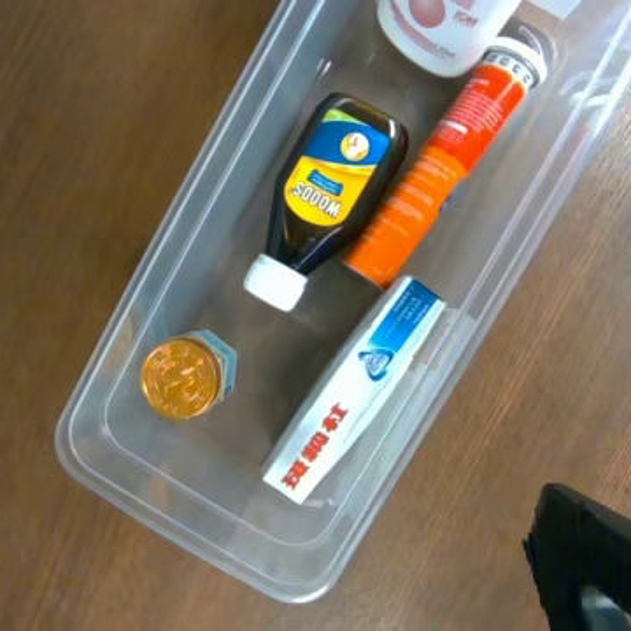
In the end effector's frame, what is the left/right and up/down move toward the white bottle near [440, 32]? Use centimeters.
8.7 cm to the right; 7.5 cm up
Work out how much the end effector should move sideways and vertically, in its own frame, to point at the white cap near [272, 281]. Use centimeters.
0.5 cm to the right; 4.2 cm down
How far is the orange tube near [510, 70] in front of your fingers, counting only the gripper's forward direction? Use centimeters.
23.4 cm
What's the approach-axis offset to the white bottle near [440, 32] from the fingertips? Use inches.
9.3 in
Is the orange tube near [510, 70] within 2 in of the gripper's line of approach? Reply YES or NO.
NO
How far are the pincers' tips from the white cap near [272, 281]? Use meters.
0.207 m
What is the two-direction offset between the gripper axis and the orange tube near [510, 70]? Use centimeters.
12.3 cm to the right; 5.8 cm up
